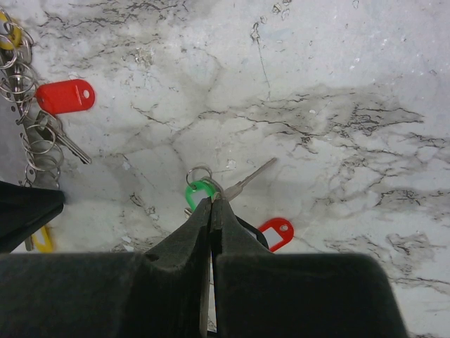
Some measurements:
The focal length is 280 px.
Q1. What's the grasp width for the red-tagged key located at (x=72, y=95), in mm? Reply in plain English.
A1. That'd be about 22mm.

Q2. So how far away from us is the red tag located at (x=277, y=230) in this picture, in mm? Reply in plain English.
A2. The depth is 200mm.

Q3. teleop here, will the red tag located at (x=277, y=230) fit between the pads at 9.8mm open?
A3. no

